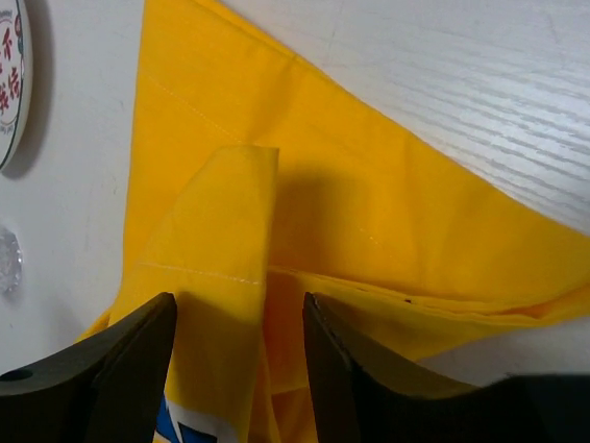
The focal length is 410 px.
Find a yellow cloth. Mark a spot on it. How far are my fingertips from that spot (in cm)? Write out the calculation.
Where the fingertips would meet: pixel (239, 301), depth ≈ 14.9 cm
Yellow cloth: pixel (364, 218), depth ≈ 16.6 cm
Ahead = object depth - fingertip depth = 16.6 - 14.9 = 1.7 cm
Right of the fingertips ≈ 5.0 cm
Down from the fingertips ≈ -3.2 cm
Distance = sqrt(ahead^2 + right^2 + down^2) = sqrt(1.7^2 + 5.0^2 + (-3.2)^2) = 6.2 cm
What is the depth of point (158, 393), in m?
0.117
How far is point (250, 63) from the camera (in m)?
0.193
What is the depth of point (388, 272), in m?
0.161
